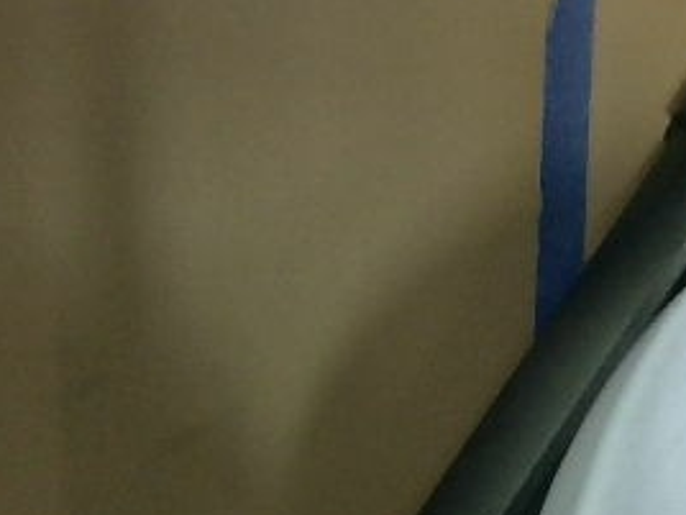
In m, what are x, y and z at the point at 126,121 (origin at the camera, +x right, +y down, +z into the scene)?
(-0.033, -0.021, 0.193)

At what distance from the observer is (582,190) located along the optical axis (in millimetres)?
220

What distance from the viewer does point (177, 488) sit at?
0.202m

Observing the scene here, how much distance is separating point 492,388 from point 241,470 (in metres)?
0.048

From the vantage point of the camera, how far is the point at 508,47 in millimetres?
212

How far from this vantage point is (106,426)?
197 mm

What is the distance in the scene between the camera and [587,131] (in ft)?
0.716

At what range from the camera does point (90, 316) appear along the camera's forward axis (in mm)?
195

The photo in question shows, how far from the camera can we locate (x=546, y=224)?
21.8 centimetres

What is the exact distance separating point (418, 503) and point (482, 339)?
32mm

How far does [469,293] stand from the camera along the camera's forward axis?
0.704 ft

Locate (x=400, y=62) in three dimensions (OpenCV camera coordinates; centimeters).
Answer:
(1.0, -3.3, 20.6)

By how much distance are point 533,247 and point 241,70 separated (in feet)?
0.201

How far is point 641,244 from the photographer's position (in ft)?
0.681

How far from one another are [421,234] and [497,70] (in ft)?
0.104

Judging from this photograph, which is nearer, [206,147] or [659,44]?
[206,147]

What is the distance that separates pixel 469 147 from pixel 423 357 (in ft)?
0.125

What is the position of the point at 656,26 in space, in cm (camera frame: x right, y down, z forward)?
(5.8, -4.3, 22.0)

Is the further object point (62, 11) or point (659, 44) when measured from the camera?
point (659, 44)

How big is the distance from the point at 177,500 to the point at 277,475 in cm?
1.7
